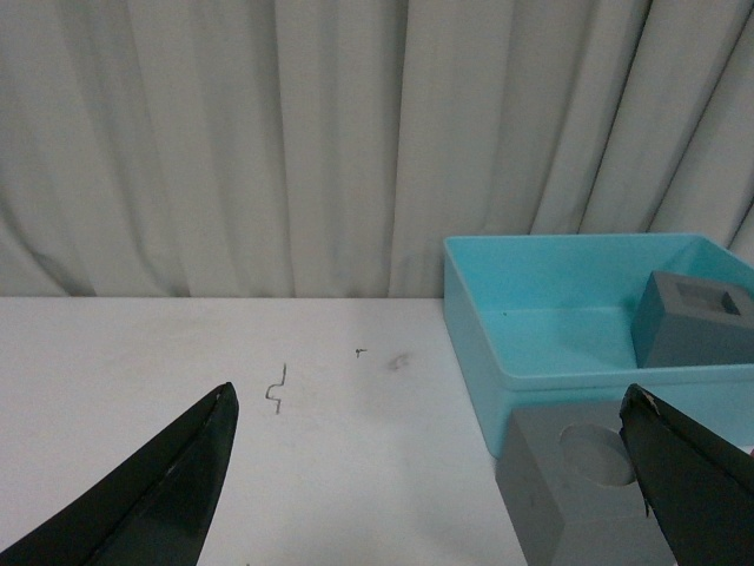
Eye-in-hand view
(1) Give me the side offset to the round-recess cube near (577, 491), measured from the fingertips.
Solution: right: 11.3 centimeters
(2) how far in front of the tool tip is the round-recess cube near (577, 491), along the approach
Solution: 10.5 centimeters
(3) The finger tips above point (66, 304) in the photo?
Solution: no
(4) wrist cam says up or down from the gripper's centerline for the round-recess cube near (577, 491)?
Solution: down
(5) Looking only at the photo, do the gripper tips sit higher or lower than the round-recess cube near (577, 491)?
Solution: higher
